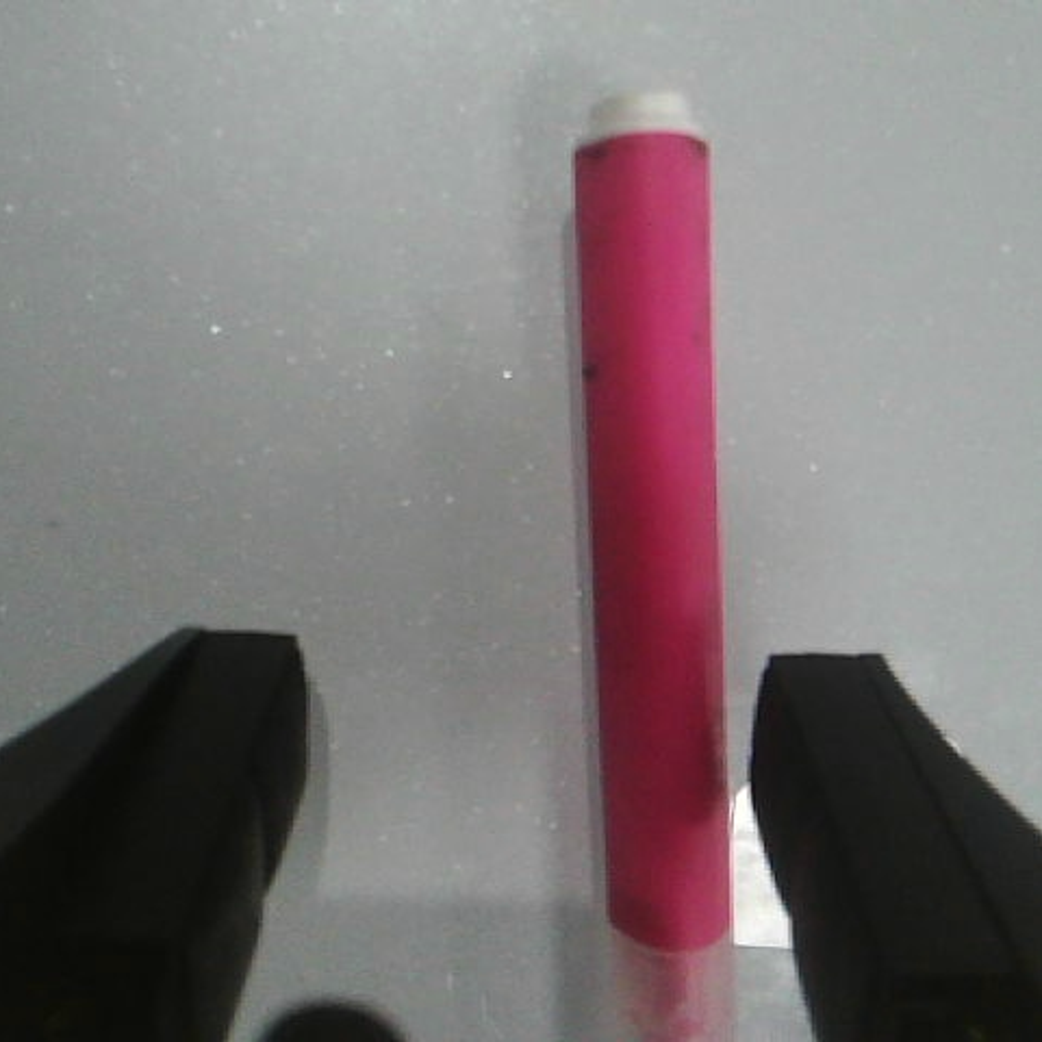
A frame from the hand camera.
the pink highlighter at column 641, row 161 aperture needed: 1.4 centimetres
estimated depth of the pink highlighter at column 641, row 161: 11.4 centimetres
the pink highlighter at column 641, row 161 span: 9.6 centimetres
